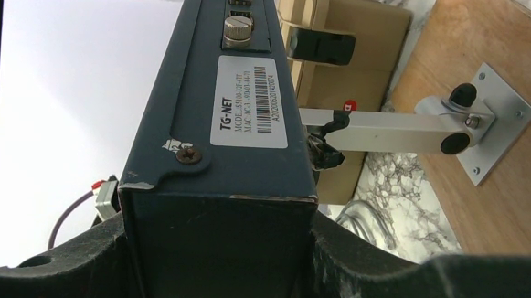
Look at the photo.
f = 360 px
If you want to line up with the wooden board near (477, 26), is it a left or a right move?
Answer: Right
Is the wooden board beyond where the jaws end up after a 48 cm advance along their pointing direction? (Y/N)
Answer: N
